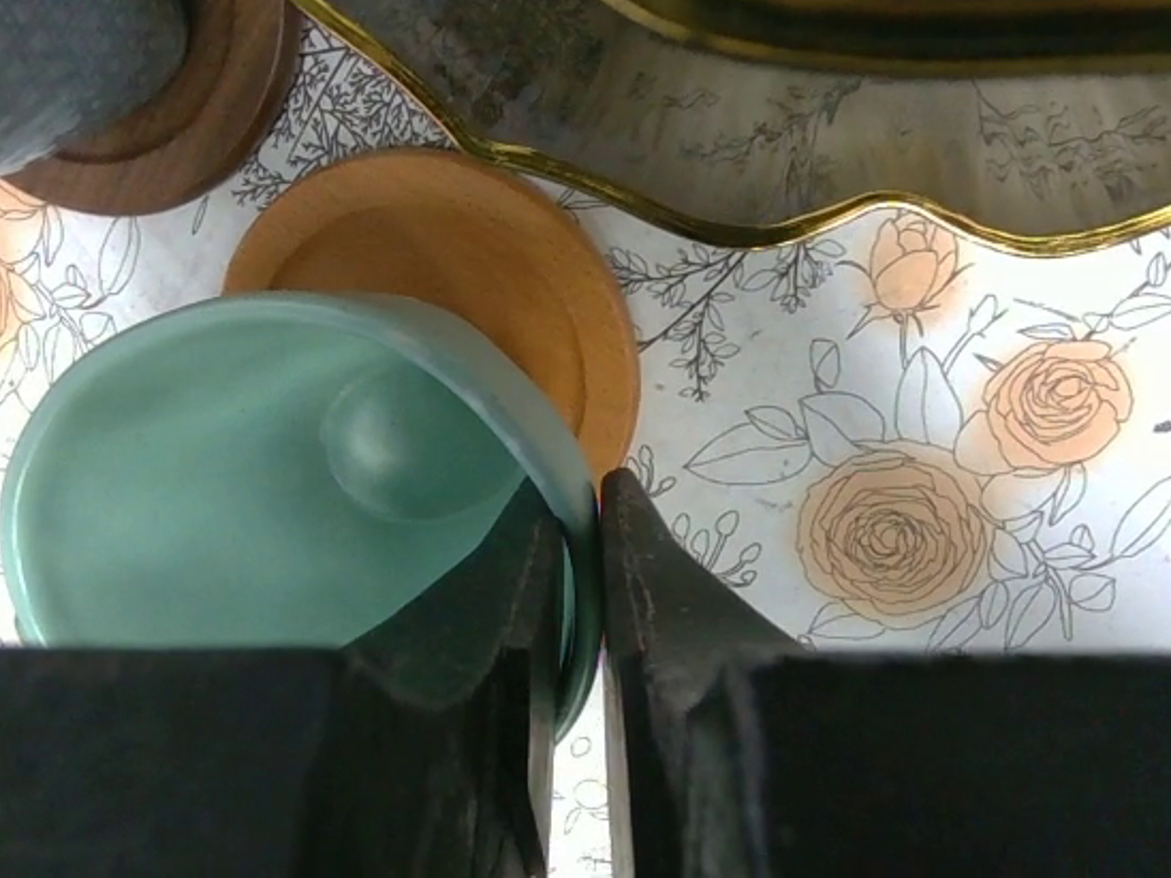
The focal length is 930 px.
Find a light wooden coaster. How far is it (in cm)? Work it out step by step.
Location: (496, 259)
Endpoints: (287, 192), (637, 371)
Size in pixels = √((637 - 287)² + (371 - 192)²) = 393 px
True size ≈ 7.9 cm
Distance = focal length × true size / size in pixels = 930 × 7.9 / 393 = 18.7 cm
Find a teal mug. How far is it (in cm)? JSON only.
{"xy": [248, 483], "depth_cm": 16.1}
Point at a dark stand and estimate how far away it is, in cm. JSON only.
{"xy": [870, 120], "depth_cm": 14.2}
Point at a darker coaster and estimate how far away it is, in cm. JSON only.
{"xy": [208, 99], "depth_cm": 17.7}
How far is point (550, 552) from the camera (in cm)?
11.1
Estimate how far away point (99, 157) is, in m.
0.187
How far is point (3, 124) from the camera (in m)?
0.131
